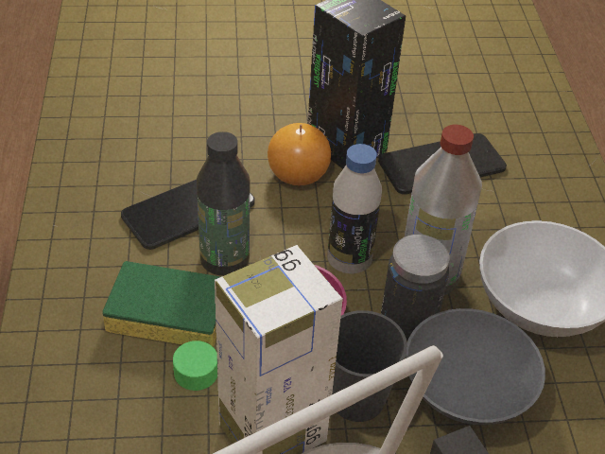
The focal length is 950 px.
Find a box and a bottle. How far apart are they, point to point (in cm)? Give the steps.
Box: pixel (354, 73), depth ~ 105.7 cm
Bottle: pixel (354, 212), depth ~ 97.6 cm
Difference across the image ~ 15.5 cm
Depth difference = 105.7 - 97.6 = 8.1 cm
Total distance = sqrt(difference across the image**2 + depth difference**2) = sqrt(15.5**2 + 8.1**2) = 17.5 cm
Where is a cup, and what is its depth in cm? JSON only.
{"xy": [367, 355], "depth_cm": 92.2}
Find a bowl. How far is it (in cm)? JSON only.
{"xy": [479, 366], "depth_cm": 95.6}
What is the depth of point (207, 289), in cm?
97.6
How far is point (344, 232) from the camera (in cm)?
100.0
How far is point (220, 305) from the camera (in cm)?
76.5
